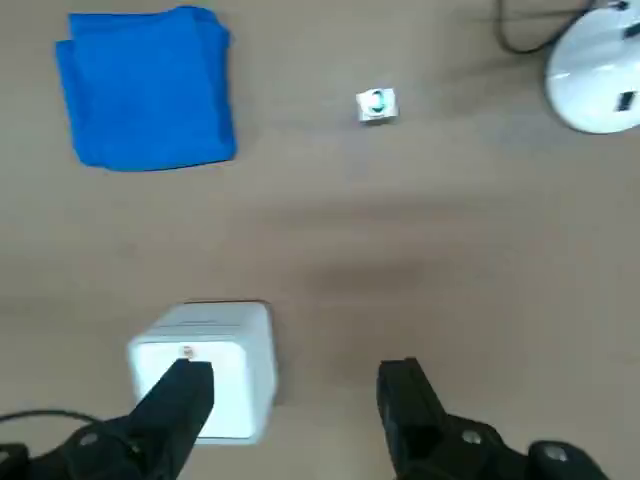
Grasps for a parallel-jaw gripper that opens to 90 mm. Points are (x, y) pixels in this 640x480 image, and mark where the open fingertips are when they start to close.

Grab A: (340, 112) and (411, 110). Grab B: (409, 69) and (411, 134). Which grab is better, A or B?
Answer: A

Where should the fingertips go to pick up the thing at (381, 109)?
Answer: [[372, 84], [377, 128]]

